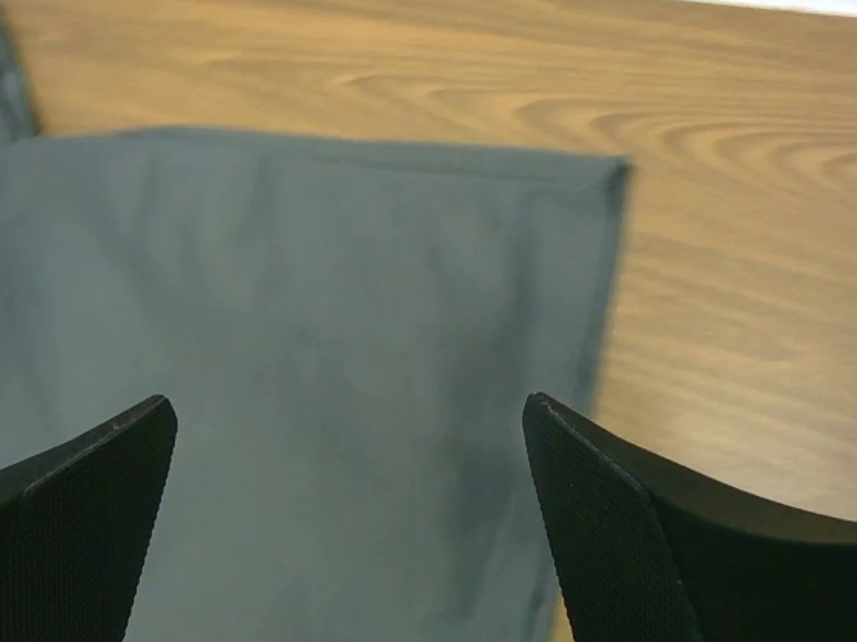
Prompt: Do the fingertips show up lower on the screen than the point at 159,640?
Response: no

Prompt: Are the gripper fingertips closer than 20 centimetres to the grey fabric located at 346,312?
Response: yes

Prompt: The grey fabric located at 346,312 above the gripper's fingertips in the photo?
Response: yes

